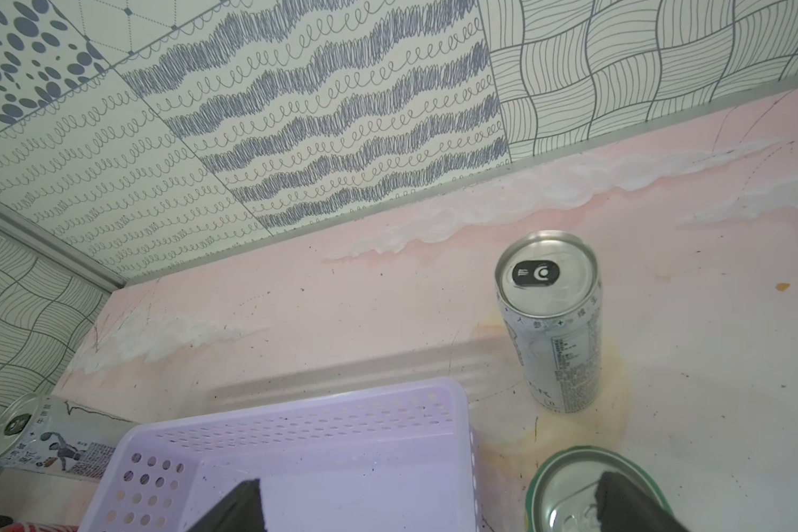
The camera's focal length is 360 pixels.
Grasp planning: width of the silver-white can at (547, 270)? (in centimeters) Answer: About 5 cm
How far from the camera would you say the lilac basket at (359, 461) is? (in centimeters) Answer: About 33 cm
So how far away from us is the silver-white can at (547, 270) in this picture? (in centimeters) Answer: About 19 cm
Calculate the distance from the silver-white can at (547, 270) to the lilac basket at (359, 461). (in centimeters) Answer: About 24 cm
